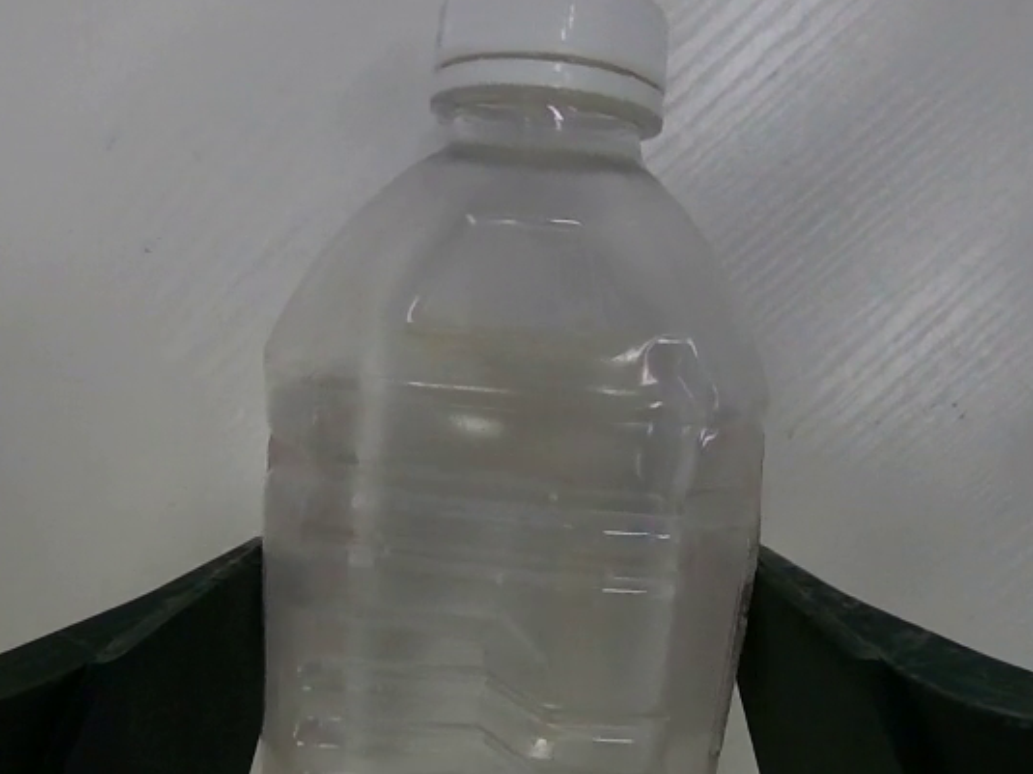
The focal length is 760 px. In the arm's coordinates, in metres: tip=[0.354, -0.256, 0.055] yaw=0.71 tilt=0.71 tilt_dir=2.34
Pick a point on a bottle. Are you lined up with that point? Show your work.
Bottle: pixel (516, 387)
Where the gripper would land if it went straight down: (506, 546)
Offset right in the image ≈ 0.003 m
Offset up in the image ≈ 0.031 m
Image right, in the arm's axes = (cos(yaw), sin(yaw)) = (cos(0.71), sin(0.71)) = (0.758, 0.652)
Image up, in the arm's axes = (-sin(yaw), cos(yaw)) = (-0.652, 0.758)
Move = offset right * image right + offset up * image up = 0.003 * (0.758, 0.652) + 0.031 * (-0.652, 0.758) = (-0.018, 0.025) m
Target = tip + move = (0.354, -0.256) + (-0.018, 0.025) = (0.336, -0.231) m
Distance to move = sqrt((-0.018)^2 + 0.025^2) = 0.031 m
Lined up (within 0.02 m)? 0.031 >= 0.02, so no
